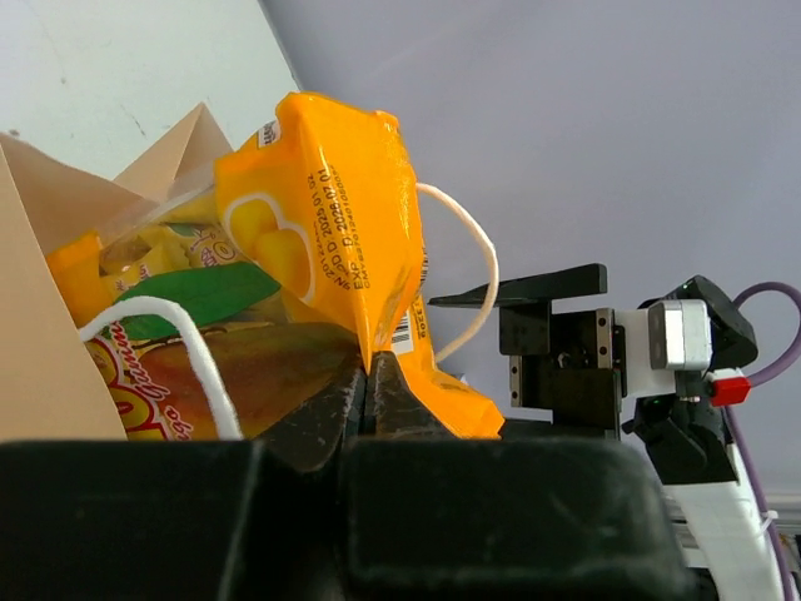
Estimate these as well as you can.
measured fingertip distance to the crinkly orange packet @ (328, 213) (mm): 46
